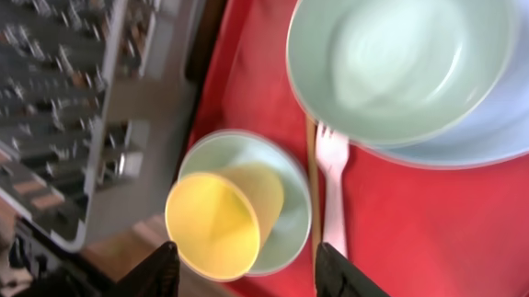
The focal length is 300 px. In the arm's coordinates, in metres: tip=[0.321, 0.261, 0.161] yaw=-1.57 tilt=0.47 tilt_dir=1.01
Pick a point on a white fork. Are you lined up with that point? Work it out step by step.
White fork: pixel (332, 145)
Spot straight below the gripper: (326, 155)
Error right in the picture ≈ 0.005 m
Error up in the picture ≈ 0.009 m
Picture right, in the arm's axes = (cos(yaw), sin(yaw)) = (cos(-1.57), sin(-1.57)) = (0.001, -1.000)
Picture up, in the arm's axes = (-sin(yaw), cos(yaw)) = (1.000, 0.001)
Move = error right × picture right + error up × picture up = 0.005 × (0.001, -1.000) + 0.009 × (1.000, 0.001) = (0.009, -0.005) m
Target = tip + move = (0.321, 0.261) + (0.009, -0.005) = (0.330, 0.256) m
Length of the move = √(0.009² + (-0.005)²) = 0.010 m
Lined up (within 0.02 m)? 0.010 < 0.02, so yes
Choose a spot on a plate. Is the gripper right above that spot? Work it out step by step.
Plate: pixel (232, 147)
Spot straight below the gripper: (326, 155)
Error right in the picture ≈ -0.071 m
Error up in the picture ≈ 0.006 m
Picture right, in the arm's axes = (cos(yaw), sin(yaw)) = (cos(-1.57), sin(-1.57)) = (0.001, -1.000)
Picture up, in the arm's axes = (-sin(yaw), cos(yaw)) = (1.000, 0.001)
Move = error right × picture right + error up × picture up = -0.071 × (0.001, -1.000) + 0.006 × (1.000, 0.001) = (0.006, 0.071) m
Target = tip + move = (0.321, 0.261) + (0.006, 0.071) = (0.327, 0.332) m
Length of the move = √(0.006² + 0.071²) = 0.071 m
Lined up (within 0.02 m)? 0.071 ≥ 0.02, so no
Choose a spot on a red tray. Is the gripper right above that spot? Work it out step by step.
Red tray: pixel (444, 229)
Spot straight below the gripper: (326, 155)
Error right in the picture ≈ 0.089 m
Error up in the picture ≈ -0.050 m
Picture right, in the arm's axes = (cos(yaw), sin(yaw)) = (cos(-1.57), sin(-1.57)) = (0.001, -1.000)
Picture up, in the arm's axes = (-sin(yaw), cos(yaw)) = (1.000, 0.001)
Move = error right × picture right + error up × picture up = 0.089 × (0.001, -1.000) + (-0.050) × (1.000, 0.001) = (-0.050, -0.089) m
Target = tip + move = (0.321, 0.261) + (-0.050, -0.089) = (0.271, 0.172) m
Length of the move = √((-0.050)² + (-0.089)²) = 0.102 m
Lined up (within 0.02 m)? 0.102 ≥ 0.02, so no
